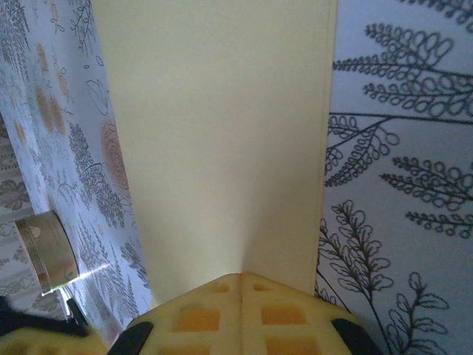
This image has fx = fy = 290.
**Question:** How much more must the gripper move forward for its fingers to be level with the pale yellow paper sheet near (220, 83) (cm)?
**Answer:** 0.9 centimeters

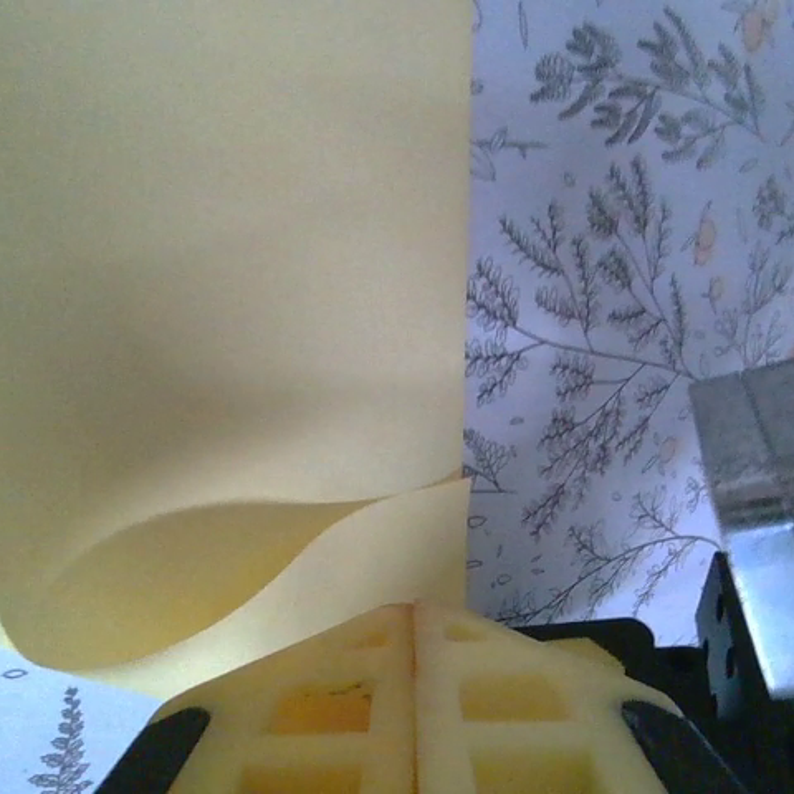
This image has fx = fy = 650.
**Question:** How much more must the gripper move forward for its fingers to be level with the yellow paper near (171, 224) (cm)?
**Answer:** 3.5 centimeters

